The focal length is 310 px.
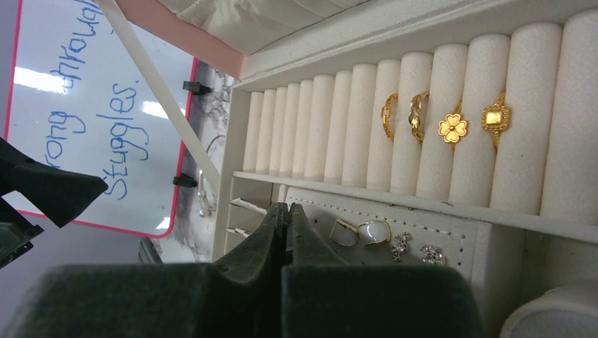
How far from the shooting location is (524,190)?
9.1cm

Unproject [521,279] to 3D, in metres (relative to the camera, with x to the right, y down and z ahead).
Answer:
(0.080, 0.039, 0.110)

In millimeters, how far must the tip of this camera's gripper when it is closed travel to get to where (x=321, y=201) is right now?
16

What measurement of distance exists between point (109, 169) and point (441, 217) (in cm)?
52.6

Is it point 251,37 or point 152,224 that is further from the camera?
point 152,224

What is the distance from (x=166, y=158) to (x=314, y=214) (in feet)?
1.317

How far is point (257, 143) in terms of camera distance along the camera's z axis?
21.6cm

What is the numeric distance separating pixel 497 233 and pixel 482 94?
46 millimetres

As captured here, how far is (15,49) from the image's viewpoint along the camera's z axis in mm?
484

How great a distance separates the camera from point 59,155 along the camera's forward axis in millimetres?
492

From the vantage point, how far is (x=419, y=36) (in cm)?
11.4

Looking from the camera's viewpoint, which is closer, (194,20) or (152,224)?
(194,20)

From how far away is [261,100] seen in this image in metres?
0.217

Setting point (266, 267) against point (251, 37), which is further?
point (251, 37)

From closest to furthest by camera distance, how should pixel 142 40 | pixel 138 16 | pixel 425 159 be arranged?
pixel 425 159 < pixel 138 16 < pixel 142 40

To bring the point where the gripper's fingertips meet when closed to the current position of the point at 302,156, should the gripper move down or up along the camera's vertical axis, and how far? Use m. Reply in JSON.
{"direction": "up", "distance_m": 0.027}

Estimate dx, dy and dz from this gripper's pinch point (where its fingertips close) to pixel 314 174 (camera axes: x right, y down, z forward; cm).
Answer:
(1.3, -1.7, 1.5)

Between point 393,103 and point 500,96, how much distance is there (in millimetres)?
41

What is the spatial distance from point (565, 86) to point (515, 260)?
5.8 centimetres

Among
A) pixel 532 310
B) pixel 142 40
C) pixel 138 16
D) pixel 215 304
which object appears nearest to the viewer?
pixel 215 304

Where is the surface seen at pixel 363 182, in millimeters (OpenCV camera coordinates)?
(29, 5, 141)

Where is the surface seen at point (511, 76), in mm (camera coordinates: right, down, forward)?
(67, -30, 96)

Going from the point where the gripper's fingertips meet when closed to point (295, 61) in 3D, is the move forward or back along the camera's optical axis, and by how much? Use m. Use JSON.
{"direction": "forward", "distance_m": 0.023}

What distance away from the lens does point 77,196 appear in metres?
0.272

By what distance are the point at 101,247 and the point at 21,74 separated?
39.8cm

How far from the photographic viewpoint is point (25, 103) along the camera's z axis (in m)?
0.489

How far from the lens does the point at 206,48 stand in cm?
20.6
